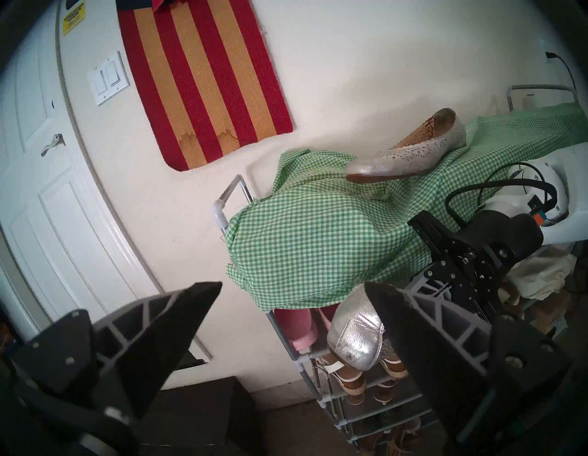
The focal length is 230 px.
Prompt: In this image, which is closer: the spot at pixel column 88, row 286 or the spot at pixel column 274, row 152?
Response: spot at pixel column 274, row 152

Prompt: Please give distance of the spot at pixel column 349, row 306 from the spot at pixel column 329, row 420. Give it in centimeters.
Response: 101

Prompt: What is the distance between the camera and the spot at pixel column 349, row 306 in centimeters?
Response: 22

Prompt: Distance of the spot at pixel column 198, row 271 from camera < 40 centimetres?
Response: No

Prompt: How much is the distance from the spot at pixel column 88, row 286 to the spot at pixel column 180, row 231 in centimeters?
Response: 55

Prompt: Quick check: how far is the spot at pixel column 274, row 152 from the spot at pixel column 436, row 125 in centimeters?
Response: 38

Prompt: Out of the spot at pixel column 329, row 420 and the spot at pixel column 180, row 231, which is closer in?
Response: spot at pixel column 180, row 231

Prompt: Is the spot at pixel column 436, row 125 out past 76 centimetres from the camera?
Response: No

